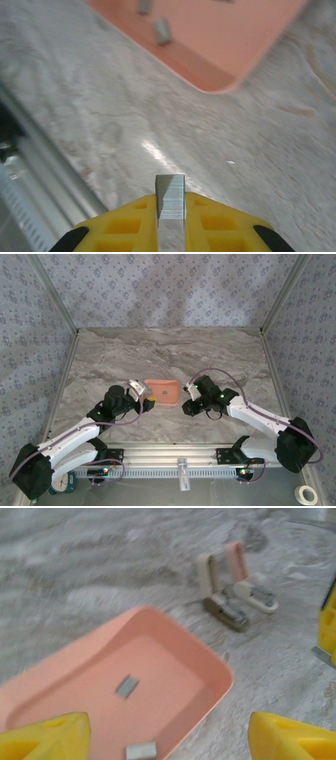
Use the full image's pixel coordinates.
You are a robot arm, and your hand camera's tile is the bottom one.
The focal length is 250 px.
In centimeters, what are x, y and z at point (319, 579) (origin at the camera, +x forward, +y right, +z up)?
(42.8, 25.8, 9.2)

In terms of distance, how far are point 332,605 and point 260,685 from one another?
4.71 inches

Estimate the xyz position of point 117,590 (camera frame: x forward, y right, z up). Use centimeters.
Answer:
(35.6, -7.2, 6.2)

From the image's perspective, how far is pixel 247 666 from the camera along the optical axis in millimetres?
296

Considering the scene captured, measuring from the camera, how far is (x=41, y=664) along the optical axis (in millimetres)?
218

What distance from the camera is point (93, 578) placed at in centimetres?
36.7

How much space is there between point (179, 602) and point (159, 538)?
169mm

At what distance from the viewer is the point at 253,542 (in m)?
0.487

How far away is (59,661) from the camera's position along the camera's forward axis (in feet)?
0.762

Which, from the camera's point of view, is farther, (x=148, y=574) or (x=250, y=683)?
(x=148, y=574)

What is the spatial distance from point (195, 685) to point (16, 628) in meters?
0.217

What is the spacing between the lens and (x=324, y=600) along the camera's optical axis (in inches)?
8.05

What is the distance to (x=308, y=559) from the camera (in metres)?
0.469

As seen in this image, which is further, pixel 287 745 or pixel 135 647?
pixel 135 647

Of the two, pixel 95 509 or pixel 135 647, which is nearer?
pixel 135 647

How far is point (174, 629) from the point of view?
270 millimetres

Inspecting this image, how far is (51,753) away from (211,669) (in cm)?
20.6
